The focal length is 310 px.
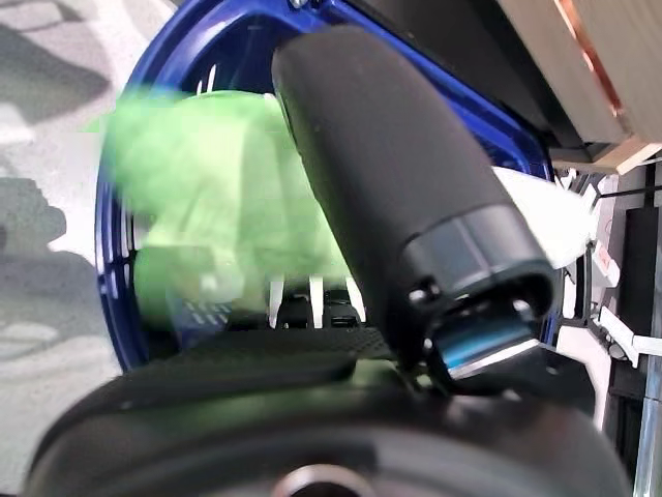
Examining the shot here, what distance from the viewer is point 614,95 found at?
0.957 ft

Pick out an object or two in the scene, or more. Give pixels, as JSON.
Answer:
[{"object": "green leaves", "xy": [207, 176]}, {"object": "basket", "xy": [222, 35]}]

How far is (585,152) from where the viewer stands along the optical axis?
0.374 meters
